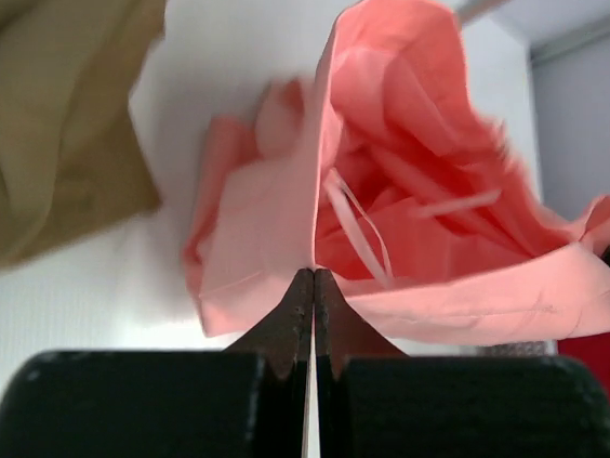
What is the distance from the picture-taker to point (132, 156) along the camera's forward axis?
313 mm

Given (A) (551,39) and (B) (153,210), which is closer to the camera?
(B) (153,210)

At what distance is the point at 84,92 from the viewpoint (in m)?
0.245

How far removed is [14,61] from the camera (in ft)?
0.707

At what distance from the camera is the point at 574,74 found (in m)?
0.816

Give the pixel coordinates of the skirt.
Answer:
[423,213]

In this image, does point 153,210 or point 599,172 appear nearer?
point 153,210

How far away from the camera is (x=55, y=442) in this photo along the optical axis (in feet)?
0.107

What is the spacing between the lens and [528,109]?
0.759 meters

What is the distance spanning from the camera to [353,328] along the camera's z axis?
0.304 feet

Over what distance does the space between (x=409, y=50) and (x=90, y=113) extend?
19.9 cm

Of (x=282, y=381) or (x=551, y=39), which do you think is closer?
(x=282, y=381)

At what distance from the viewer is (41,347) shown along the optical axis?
275 millimetres

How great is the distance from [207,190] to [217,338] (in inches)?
4.70

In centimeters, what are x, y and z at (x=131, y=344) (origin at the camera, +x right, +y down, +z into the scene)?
(-12.4, 8.2, 30.8)

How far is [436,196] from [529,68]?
0.656 m

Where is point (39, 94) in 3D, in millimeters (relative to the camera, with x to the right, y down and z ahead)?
(-141, -71, 229)

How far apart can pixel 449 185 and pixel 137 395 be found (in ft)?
0.927
